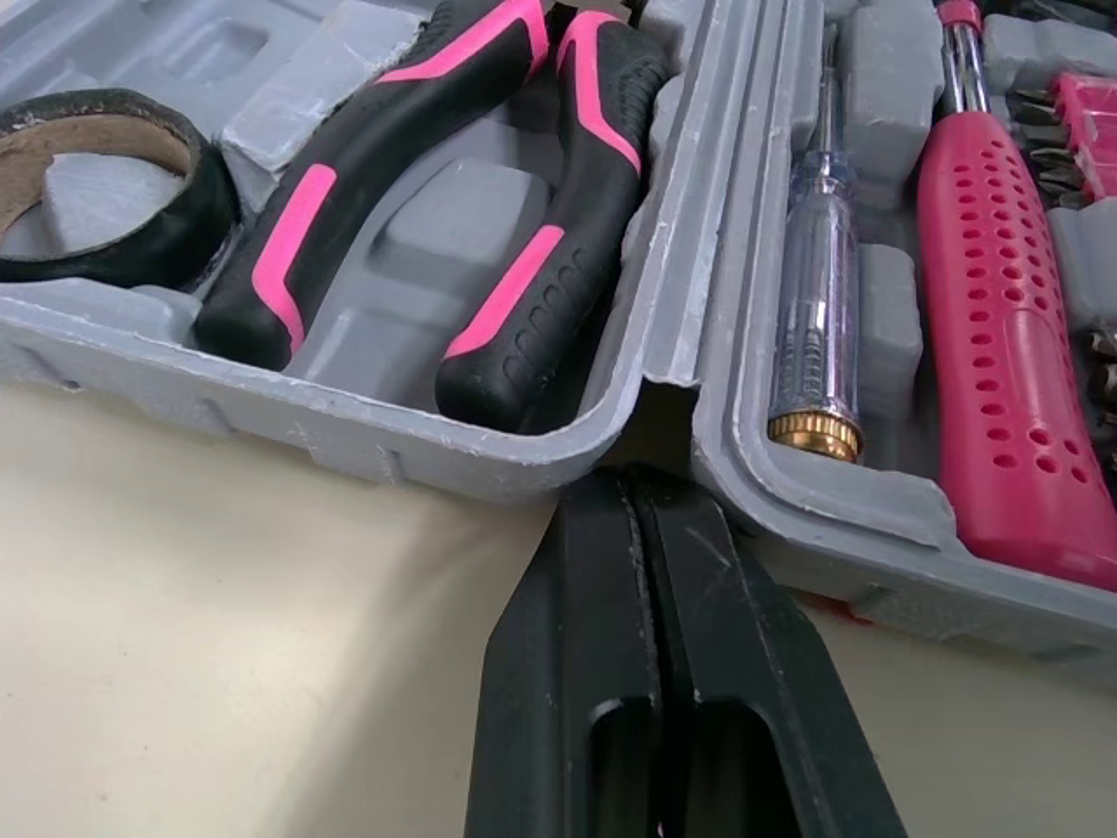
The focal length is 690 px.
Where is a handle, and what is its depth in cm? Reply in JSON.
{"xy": [498, 365], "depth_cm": 8.0}
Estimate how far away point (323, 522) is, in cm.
9.2
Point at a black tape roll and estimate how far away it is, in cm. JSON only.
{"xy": [123, 123], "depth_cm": 10.5}
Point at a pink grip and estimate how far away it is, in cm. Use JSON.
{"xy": [1021, 475], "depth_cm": 8.2}
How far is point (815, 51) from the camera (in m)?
0.134
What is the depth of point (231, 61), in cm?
12.9
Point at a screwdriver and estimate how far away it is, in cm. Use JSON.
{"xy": [812, 418], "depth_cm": 8.7}
